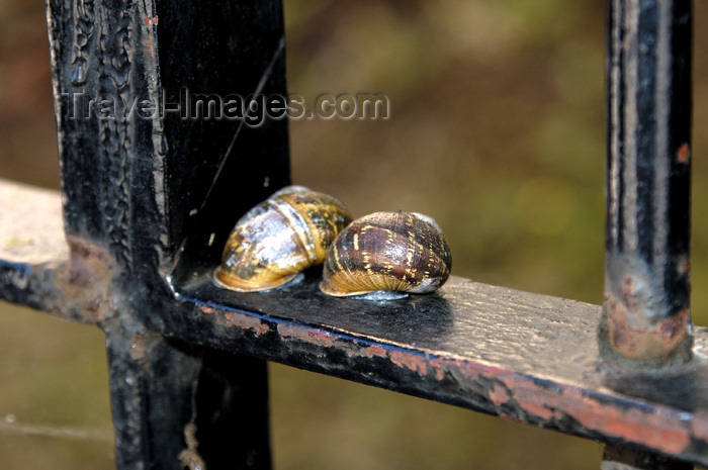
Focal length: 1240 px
Operator: From the image, estimate how long the striped snail shell at <280, 240> really is. Give it in millimeters. A rough figure will do.
Robot: 30mm
